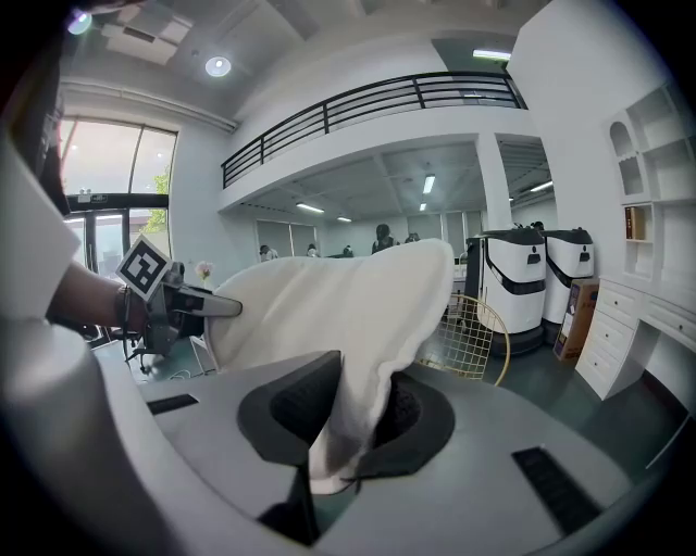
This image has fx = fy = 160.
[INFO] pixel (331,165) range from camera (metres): 2.29
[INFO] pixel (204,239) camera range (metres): 3.23
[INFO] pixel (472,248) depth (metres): 1.39
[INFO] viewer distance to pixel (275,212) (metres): 5.12
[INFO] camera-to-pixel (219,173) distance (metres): 3.23
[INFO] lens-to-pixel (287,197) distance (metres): 4.14
